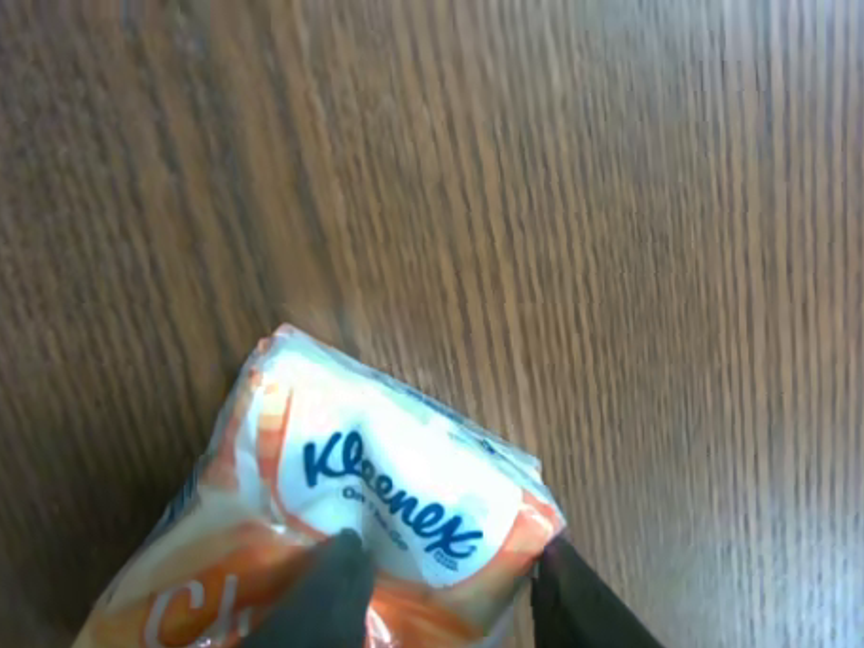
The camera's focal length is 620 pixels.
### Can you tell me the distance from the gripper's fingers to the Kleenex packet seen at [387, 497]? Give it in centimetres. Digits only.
1.8

